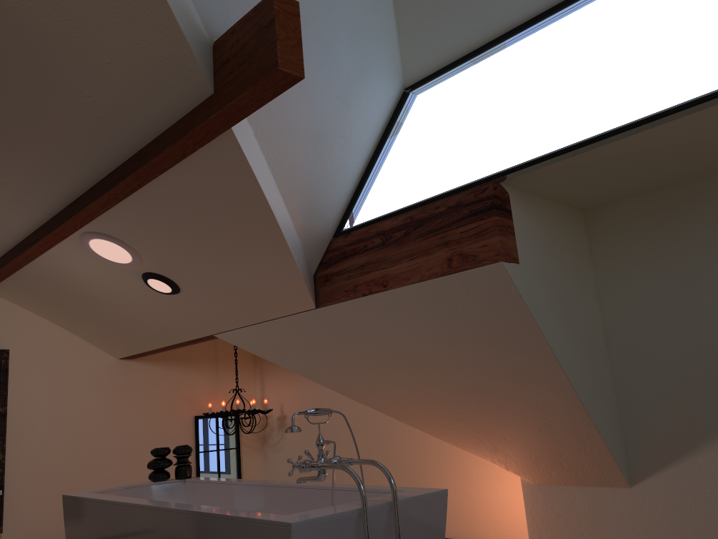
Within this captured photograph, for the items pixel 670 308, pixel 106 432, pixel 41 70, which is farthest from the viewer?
pixel 106 432

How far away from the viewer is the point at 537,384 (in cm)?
287

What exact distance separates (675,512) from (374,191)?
205 cm

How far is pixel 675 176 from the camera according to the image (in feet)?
9.28

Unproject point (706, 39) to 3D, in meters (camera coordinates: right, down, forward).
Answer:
(1.19, -0.78, 2.20)

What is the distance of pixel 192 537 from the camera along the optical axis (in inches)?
97.2

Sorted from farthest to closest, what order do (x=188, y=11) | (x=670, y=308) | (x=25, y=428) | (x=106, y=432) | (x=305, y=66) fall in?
(x=106, y=432)
(x=25, y=428)
(x=670, y=308)
(x=305, y=66)
(x=188, y=11)

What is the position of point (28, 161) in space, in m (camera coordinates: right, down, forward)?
(-1.53, -0.50, 2.96)

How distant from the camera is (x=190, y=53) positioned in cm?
213

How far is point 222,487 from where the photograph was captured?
11.8ft

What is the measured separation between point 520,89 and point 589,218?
0.85 m

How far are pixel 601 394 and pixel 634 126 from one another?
127 cm

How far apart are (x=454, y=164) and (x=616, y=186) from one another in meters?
0.75

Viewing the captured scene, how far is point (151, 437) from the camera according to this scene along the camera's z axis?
5.30 metres

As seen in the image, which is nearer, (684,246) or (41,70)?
(41,70)

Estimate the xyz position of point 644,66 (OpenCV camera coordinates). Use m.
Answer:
(1.04, -0.74, 2.34)

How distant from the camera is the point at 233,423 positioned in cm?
555

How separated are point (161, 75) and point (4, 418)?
3.43 metres

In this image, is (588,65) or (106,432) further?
(106,432)

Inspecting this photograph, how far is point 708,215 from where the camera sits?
2.80 m

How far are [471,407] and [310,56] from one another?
1840 mm

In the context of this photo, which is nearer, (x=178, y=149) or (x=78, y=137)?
(x=178, y=149)

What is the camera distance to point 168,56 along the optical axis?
2.17 meters
